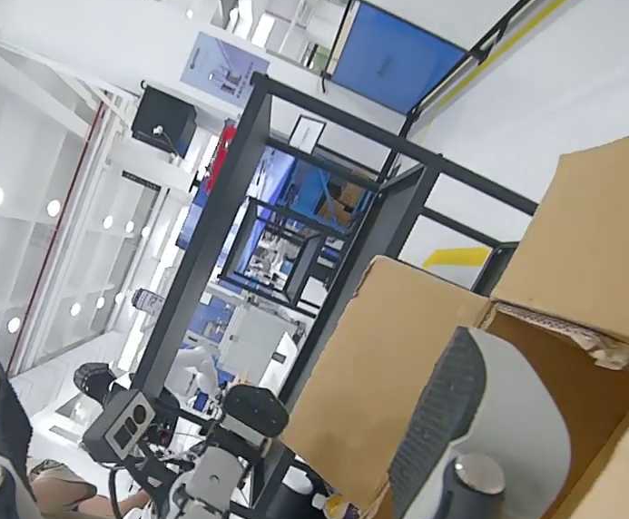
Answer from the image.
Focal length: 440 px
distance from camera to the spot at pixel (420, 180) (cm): 80.9
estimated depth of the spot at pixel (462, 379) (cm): 8.9
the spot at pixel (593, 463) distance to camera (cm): 38.8
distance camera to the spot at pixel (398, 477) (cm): 8.9
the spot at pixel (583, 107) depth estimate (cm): 193.0
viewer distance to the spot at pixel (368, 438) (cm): 42.2
